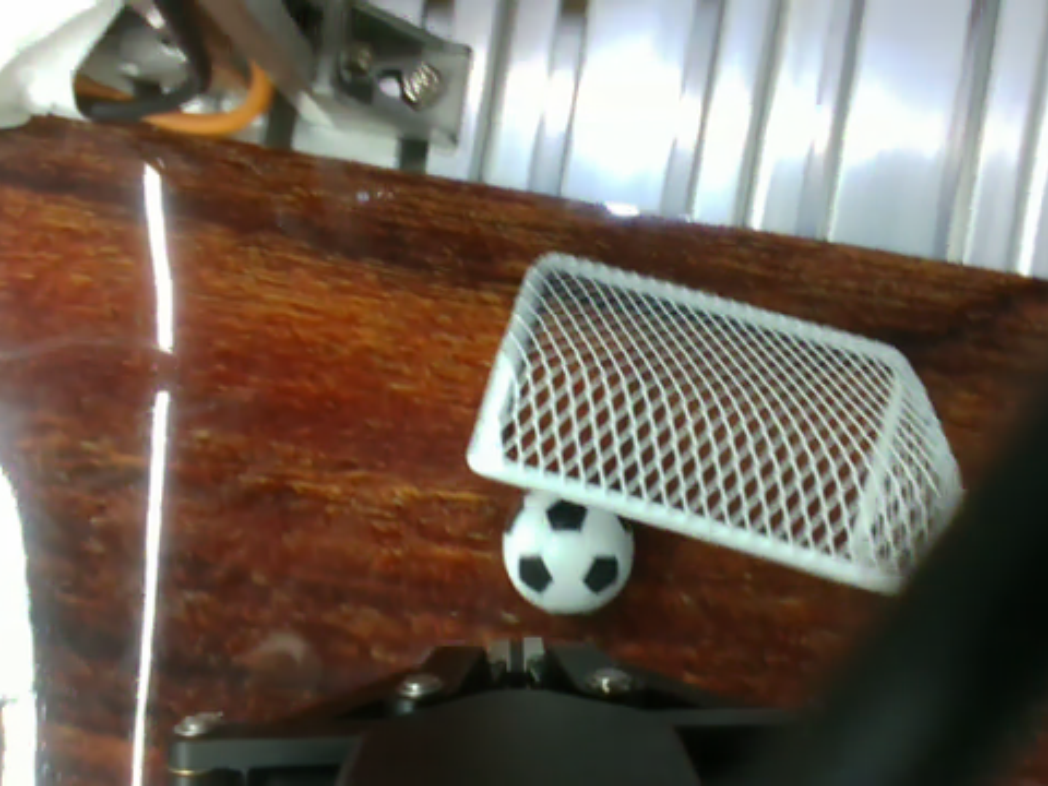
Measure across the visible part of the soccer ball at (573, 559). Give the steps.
Actual size ≈ 3.3 cm
Edges: (503, 539), (627, 575)
Size in pixels = √((627 − 503)² + (575 − 539)²) = 129 px
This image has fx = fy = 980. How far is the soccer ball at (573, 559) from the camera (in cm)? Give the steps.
Distance = focal length × actual size ÷ size in pixels = 980 × 3.3 ÷ 129 = 25.1 cm
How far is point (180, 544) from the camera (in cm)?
28.3
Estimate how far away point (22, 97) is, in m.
0.275
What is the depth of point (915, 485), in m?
0.245
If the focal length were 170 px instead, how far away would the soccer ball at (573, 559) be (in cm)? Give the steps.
Distance = focal length × actual size ÷ size in pixels = 170 × 3.3 ÷ 129 = 4.3 cm
